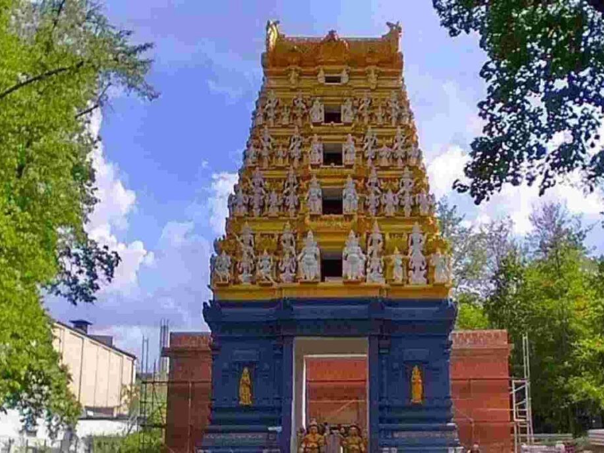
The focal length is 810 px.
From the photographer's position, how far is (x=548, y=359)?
1210 inches

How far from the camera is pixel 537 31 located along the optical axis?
8363 millimetres

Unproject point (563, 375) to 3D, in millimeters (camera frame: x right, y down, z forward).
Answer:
(9820, 5569, 30183)

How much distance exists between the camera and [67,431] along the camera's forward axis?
20440 mm

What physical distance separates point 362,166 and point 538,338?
50.4 feet

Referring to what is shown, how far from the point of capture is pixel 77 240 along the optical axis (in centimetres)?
1687

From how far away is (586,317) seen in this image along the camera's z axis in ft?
98.6

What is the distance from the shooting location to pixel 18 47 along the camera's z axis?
12.1m

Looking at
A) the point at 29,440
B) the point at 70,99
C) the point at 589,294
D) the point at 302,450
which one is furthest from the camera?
the point at 589,294

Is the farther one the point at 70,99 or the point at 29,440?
the point at 29,440

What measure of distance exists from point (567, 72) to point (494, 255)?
99.3ft

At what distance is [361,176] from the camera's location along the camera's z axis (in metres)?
19.6

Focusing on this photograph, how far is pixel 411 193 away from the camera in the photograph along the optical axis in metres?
19.2

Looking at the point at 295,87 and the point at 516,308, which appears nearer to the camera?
the point at 295,87

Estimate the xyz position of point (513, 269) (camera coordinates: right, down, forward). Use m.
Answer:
(9.27, 1.89, 35.30)

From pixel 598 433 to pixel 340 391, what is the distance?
7919mm

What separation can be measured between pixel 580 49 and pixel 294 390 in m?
12.2

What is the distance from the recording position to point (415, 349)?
1796cm

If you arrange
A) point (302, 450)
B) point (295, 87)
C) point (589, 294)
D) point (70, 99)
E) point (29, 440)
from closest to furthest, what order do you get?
point (70, 99), point (302, 450), point (295, 87), point (29, 440), point (589, 294)

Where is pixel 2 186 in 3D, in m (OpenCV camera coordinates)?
(-4.42, -0.60, 12.04)

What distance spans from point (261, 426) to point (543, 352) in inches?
689

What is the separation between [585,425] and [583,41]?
27.1 m

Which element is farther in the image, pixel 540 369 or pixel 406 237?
pixel 540 369
